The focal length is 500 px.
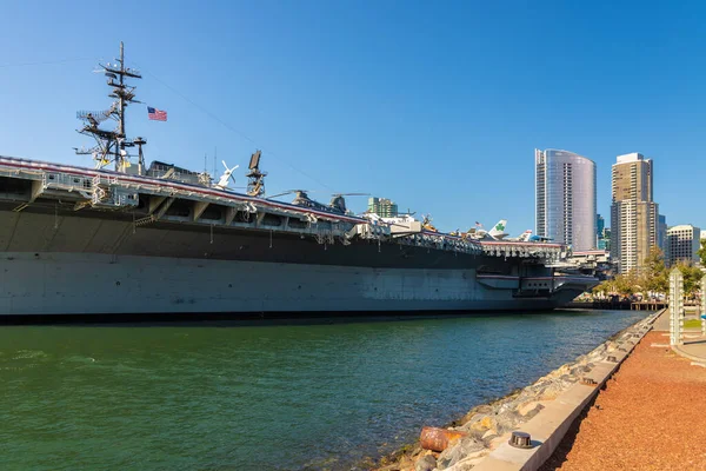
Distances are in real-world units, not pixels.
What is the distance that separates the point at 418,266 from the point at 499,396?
948 inches

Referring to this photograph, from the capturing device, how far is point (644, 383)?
8531mm

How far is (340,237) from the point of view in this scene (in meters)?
26.3

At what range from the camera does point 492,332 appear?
24.1 m

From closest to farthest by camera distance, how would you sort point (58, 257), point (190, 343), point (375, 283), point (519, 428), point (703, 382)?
point (519, 428) < point (703, 382) < point (190, 343) < point (58, 257) < point (375, 283)

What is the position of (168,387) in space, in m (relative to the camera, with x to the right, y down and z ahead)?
(-3.97, 3.29, 10.69)

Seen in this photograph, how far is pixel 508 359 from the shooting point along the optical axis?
15609 mm

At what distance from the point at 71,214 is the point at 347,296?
618 inches

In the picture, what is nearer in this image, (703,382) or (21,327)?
(703,382)

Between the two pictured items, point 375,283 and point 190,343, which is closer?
point 190,343

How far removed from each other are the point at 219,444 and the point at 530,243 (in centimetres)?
3528

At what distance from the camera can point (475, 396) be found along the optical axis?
10562 millimetres

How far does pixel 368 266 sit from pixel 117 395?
2218 centimetres

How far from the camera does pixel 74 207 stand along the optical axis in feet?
61.0

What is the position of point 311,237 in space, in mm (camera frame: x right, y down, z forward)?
(-2216, 94, 26297)

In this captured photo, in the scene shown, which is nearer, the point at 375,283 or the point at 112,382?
the point at 112,382

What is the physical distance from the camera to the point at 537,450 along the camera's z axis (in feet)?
14.6

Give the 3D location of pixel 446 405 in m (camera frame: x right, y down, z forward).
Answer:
(1.83, 3.33, 9.70)

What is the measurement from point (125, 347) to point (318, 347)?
6.14 meters

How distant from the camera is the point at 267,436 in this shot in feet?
25.2

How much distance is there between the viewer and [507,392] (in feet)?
35.8

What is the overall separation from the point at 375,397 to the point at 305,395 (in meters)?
1.47

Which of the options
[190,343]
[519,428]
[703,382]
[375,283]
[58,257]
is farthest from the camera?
[375,283]
